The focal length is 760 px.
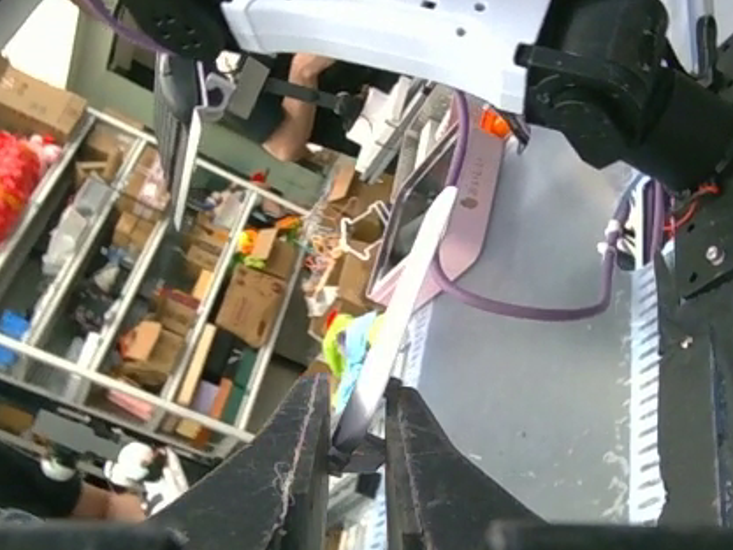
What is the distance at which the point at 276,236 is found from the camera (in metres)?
4.479

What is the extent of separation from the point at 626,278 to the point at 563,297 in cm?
7.9

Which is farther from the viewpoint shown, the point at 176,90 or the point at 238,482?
the point at 176,90

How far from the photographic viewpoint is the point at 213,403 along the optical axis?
12.938 ft

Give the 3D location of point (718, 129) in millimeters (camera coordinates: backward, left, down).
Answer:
(-456, -211, -87)

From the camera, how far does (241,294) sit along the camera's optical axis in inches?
168.67

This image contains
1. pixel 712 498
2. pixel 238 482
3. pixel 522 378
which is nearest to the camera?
pixel 238 482

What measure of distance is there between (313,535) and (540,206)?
2.166 feet

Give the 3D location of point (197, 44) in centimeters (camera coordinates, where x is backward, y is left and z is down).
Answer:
(-49.9, 10.9, -14.9)

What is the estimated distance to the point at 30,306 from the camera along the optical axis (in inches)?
151.29

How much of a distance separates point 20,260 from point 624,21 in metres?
3.987

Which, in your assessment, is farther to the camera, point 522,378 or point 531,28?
point 522,378

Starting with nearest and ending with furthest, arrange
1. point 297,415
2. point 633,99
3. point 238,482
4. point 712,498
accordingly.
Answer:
point 238,482
point 297,415
point 712,498
point 633,99

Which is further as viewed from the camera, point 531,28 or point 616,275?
point 616,275

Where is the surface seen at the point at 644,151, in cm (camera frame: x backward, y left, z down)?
(-46.0, -16.8, -7.4)

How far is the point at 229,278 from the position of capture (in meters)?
4.353

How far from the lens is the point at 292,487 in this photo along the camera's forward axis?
88mm

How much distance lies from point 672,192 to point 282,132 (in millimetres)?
1265

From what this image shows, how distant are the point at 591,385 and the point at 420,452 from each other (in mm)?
442

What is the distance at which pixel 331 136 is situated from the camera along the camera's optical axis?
64.77 inches

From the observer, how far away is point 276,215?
462.9 centimetres

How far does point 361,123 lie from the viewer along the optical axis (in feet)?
4.983

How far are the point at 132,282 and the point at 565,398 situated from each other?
3718 millimetres
